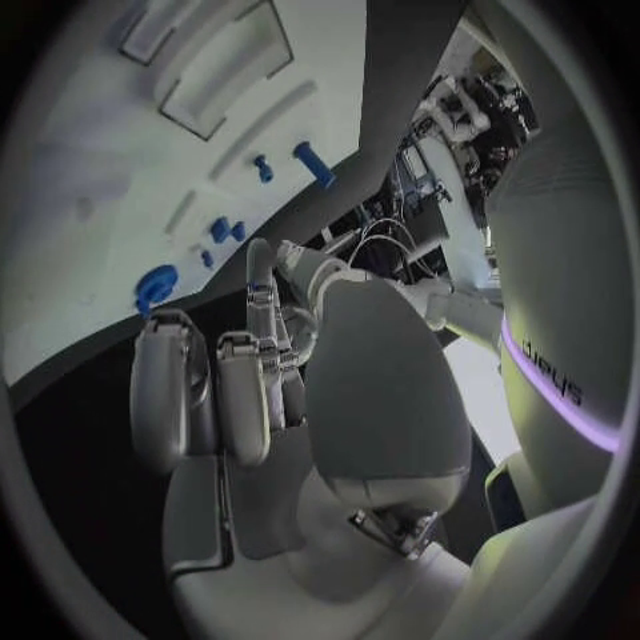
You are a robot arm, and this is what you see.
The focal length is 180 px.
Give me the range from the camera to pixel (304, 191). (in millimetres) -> 279 millimetres
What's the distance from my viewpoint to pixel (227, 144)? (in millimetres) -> 107 millimetres
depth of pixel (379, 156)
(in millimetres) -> 300 millimetres
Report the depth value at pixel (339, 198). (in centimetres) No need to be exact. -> 42 centimetres
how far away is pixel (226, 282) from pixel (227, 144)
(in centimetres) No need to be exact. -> 39 centimetres
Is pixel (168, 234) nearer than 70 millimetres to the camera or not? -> no
